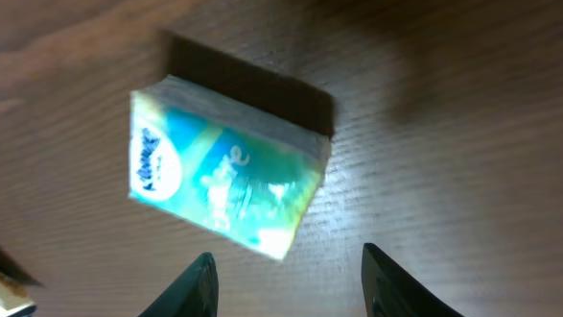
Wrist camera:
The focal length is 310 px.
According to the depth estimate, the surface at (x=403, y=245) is 15 cm from the camera.
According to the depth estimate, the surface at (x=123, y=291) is 22 cm from the camera.
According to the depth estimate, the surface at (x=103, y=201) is 18 cm from the camera.
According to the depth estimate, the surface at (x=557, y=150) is 11 cm from the camera.
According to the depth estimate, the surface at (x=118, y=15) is 12 cm from the camera.
